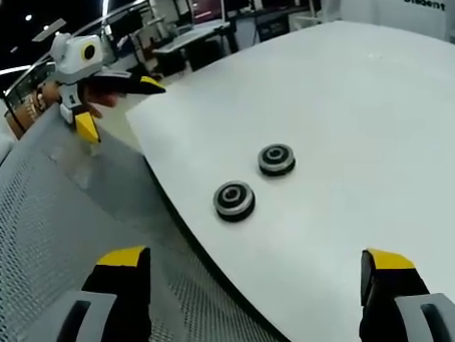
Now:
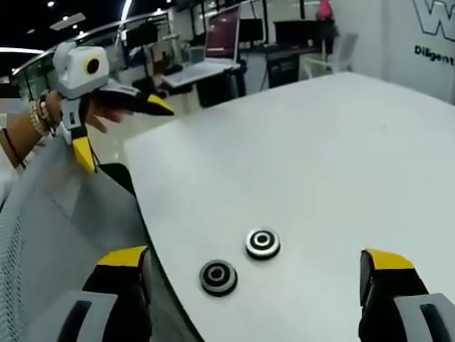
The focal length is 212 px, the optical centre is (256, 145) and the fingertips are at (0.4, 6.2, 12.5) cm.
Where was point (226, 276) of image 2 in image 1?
[242, 195]
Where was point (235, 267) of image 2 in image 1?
[250, 185]
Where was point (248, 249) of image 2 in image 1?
[261, 165]
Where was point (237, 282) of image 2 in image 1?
[255, 201]
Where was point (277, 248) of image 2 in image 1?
[291, 162]
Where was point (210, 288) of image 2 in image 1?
[226, 211]
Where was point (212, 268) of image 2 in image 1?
[227, 189]
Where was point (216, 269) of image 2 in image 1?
[231, 189]
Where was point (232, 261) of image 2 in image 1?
[246, 180]
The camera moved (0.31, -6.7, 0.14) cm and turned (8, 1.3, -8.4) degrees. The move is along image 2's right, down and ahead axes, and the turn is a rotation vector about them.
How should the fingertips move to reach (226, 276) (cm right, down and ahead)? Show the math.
Same point in image 1: (242, 195)
Lens distortion: too large to triangulate
Depth ≈ 20.2 cm
Right of the camera ≈ -3.3 cm
Down from the camera ≈ 14.5 cm
From the fingertips = (right, down, depth) - fingertips = (-3.3, 14.5, 20.2) - (0.4, 6.2, 12.5) = (-3.7, 8.3, 7.7) cm
Between the fingers? no
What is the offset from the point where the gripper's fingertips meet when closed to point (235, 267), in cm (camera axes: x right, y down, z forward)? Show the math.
Same point in image 1: (250, 185)
Lens distortion: too large to triangulate
Depth ≈ 22.9 cm
Right of the camera ≈ -2.6 cm
Down from the camera ≈ 15.0 cm
From the fingertips = (right, down, depth) - fingertips = (-2.6, 15.0, 22.9) - (0.4, 6.2, 12.5) = (-3.0, 8.8, 10.4) cm
Between the fingers? no
